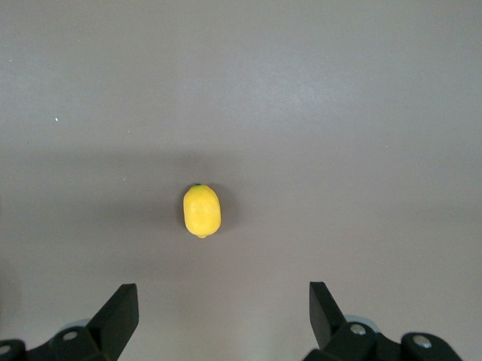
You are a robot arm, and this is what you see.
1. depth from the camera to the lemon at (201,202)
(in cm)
around 47 cm
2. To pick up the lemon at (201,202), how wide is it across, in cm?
around 6 cm
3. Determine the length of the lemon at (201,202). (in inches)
around 3 in
